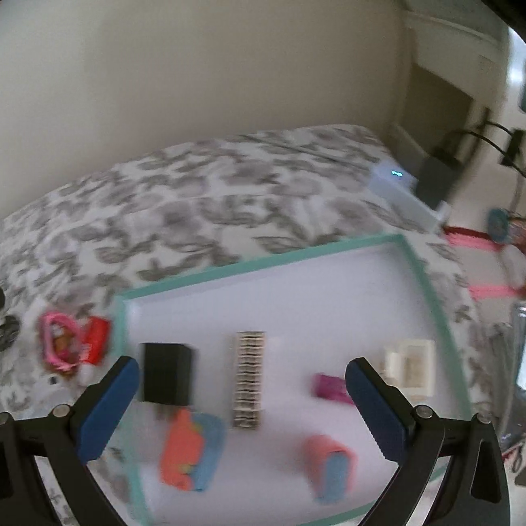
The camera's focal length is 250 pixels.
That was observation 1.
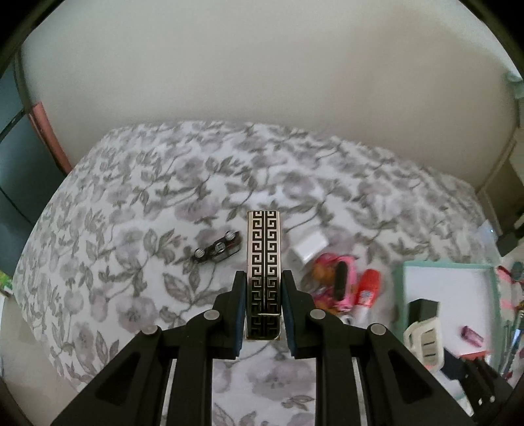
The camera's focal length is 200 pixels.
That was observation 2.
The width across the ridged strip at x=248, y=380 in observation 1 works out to 22 mm.
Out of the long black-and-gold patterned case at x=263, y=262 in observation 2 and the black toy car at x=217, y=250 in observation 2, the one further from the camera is the black toy car.
